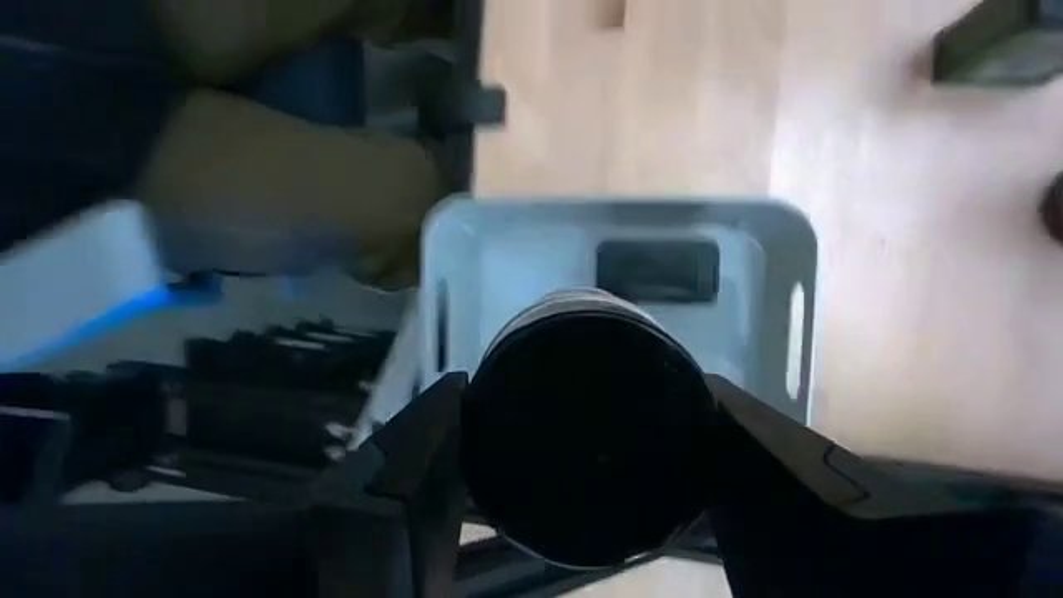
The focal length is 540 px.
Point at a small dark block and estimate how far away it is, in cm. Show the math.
Pixel: (656, 264)
Opposite edges: (597, 272), (718, 272)
Size in the image = 718 - 597 = 121 px
Physical size ≈ 5.7 cm
Depth = focal length · physical size / size in the image = 540 · 5.7 / 121 = 25.4 cm
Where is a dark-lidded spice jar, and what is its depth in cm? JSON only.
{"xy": [582, 414], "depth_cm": 8.8}
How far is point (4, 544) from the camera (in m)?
0.035
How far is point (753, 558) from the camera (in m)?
0.076
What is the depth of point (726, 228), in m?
0.280
